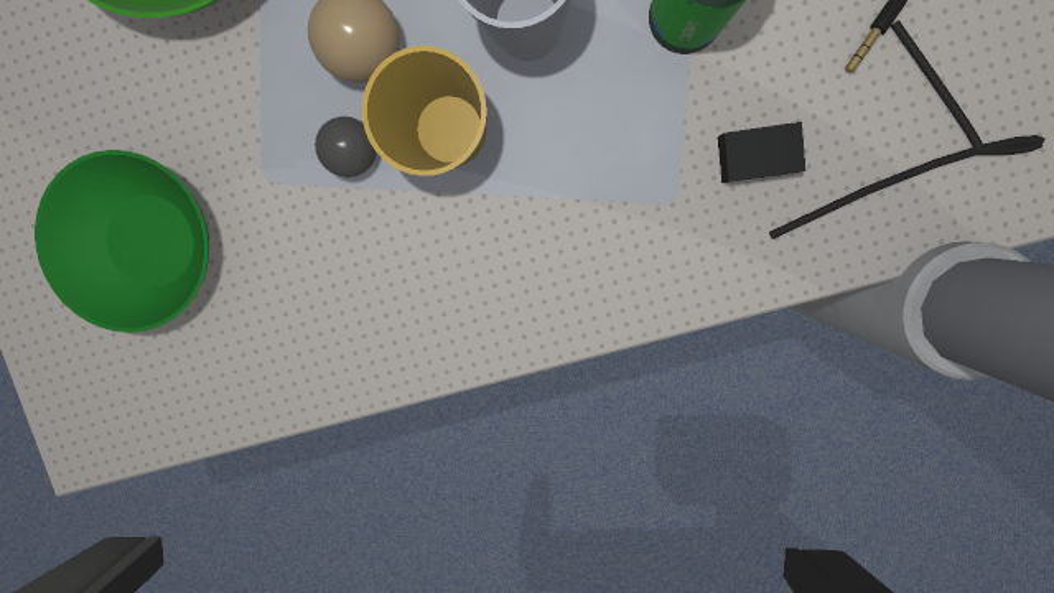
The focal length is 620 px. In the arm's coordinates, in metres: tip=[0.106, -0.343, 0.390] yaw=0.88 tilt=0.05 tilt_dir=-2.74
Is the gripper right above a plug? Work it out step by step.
Plug: at (876, 30)
Going straight down, the gripper lands at: (551, 283)
Error right in the image ≈ 0.205 m
Error up in the image ≈ 0.165 m
Image right, in the arm's axes = (cos(yaw), sin(yaw)) = (cos(0.88), sin(0.88)) = (0.637, 0.771)
Image up, in the arm's axes = (-sin(yaw), cos(yaw)) = (-0.771, 0.637)
Move = error right × image right + error up × image up = 0.205 × (0.637, 0.771) + 0.165 × (-0.771, 0.637) = (0.003, 0.263) m
Target = tip + move = (0.106, -0.343) + (0.003, 0.263) = (0.109, -0.080) m
Length of the move = √(0.003² + 0.263²) = 0.263 m
Lined up (within 0.02 m)? 0.263 ≥ 0.02, so no
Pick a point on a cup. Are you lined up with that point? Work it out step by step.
Cup: at (425, 111)
Going straight down, the gripper lands at: (551, 283)
Error right in the image ≈ -0.087 m
Error up in the image ≈ 0.118 m
Image right, in the arm's axes = (cos(yaw), sin(yaw)) = (cos(0.88), sin(0.88)) = (0.637, 0.771)
Image up, in the arm's axes = (-sin(yaw), cos(yaw)) = (-0.771, 0.637)
Move = error right × image right + error up × image up = -0.087 × (0.637, 0.771) + 0.118 × (-0.771, 0.637) = (-0.146, 0.008) m
Target = tip + move = (0.106, -0.343) + (-0.146, 0.008) = (-0.040, -0.335) m
Length of the move = √((-0.146)² + 0.008²) = 0.146 m
Lined up (within 0.02 m)? 0.146 ≥ 0.02, so no
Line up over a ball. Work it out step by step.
Ball: at (345, 147)
Going straight down, the gripper lands at: (551, 283)
Error right in the image ≈ -0.131 m
Error up in the image ≈ 0.090 m
Image right, in the arm's axes = (cos(yaw), sin(yaw)) = (cos(0.88), sin(0.88)) = (0.637, 0.771)
Image up, in the arm's axes = (-sin(yaw), cos(yaw)) = (-0.771, 0.637)
Move = error right × image right + error up × image up = -0.131 × (0.637, 0.771) + 0.090 × (-0.771, 0.637) = (-0.153, -0.044) m
Target = tip + move = (0.106, -0.343) + (-0.153, -0.044) = (-0.047, -0.387) m
Length of the move = √((-0.153)² + (-0.044)²) = 0.159 m
Lined up before the move (within 0.02 m)? 0.159 ≥ 0.02, so no
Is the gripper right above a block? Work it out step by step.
Block: at (761, 152)
Going straight down, the gripper lands at: (551, 283)
Error right in the image ≈ 0.133 m
Error up in the image ≈ 0.088 m
Image right, in the arm's axes = (cos(yaw), sin(yaw)) = (cos(0.88), sin(0.88)) = (0.637, 0.771)
Image up, in the arm's axes = (-sin(yaw), cos(yaw)) = (-0.771, 0.637)
Move = error right × image right + error up × image up = 0.133 × (0.637, 0.771) + 0.088 × (-0.771, 0.637) = (0.017, 0.159) m
Target = tip + move = (0.106, -0.343) + (0.017, 0.159) = (0.123, -0.184) m
Length of the move = √(0.017² + 0.159²) = 0.160 m
Lined up (within 0.02 m)? 0.160 ≥ 0.02, so no
